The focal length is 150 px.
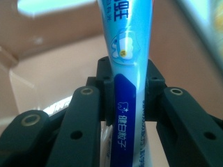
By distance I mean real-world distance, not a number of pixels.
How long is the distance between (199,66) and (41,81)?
18.1cm

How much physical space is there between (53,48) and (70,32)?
3.2 centimetres

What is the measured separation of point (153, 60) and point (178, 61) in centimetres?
4.4

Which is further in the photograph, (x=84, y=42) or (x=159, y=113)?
(x=84, y=42)

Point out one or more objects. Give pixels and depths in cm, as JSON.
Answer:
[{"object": "tube", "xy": [126, 94], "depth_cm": 8.3}]

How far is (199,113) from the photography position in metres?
0.064

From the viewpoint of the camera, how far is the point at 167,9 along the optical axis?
15.1cm

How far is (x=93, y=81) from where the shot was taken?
9.3 centimetres

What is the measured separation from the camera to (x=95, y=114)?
0.209 ft

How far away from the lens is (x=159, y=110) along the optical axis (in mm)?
88

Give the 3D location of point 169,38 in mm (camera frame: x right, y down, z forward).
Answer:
(63, -48, 162)

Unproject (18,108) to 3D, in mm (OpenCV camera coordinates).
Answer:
(-111, 30, 181)

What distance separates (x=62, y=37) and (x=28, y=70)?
0.202 ft

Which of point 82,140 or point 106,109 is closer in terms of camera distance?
point 82,140

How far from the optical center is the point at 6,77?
0.616ft

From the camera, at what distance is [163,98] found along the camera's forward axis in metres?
0.080

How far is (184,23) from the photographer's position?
0.456 feet

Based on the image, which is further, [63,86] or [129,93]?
[63,86]
